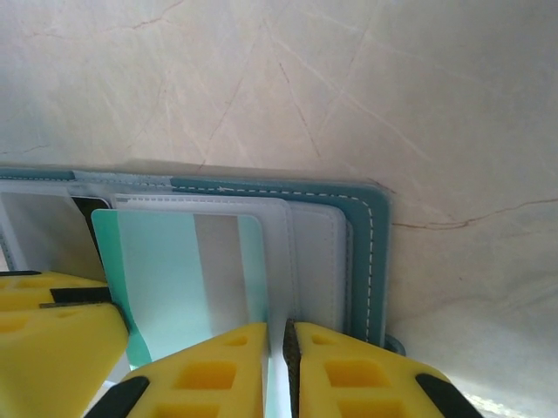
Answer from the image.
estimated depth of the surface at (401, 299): 8.4 centimetres
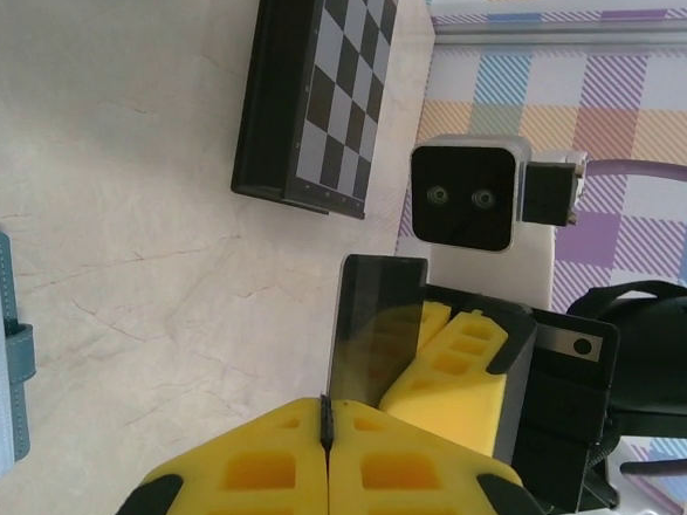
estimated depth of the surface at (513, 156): 16.5 centimetres
